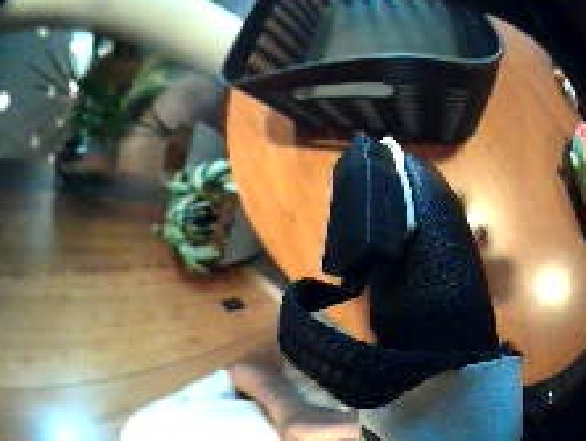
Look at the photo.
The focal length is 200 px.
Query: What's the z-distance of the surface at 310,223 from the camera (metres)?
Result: around 0.281 metres
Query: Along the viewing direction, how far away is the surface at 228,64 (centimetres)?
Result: around 22.7 centimetres
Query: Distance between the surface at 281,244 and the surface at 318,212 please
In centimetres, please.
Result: around 7.1 centimetres
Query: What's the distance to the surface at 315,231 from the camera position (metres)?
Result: around 0.276 metres
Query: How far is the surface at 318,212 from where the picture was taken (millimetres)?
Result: around 277 millimetres
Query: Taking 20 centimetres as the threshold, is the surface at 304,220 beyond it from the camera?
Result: yes
